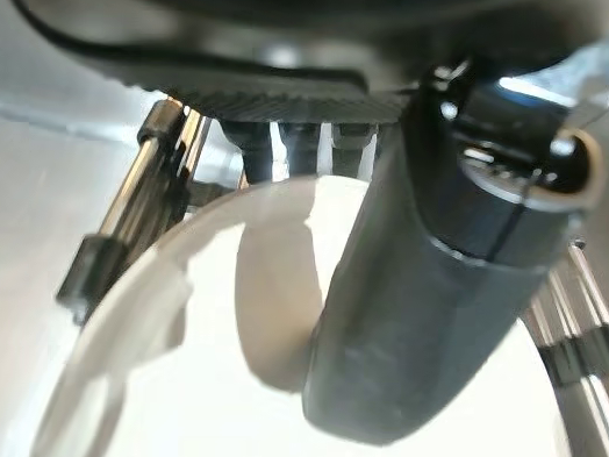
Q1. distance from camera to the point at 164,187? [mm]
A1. About 144 millimetres

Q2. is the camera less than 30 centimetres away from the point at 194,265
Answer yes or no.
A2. Yes

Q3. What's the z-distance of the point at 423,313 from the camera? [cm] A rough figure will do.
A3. About 6 centimetres

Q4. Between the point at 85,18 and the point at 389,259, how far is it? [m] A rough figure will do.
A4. About 0.06 metres

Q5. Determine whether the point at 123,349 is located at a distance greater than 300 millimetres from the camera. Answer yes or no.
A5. No

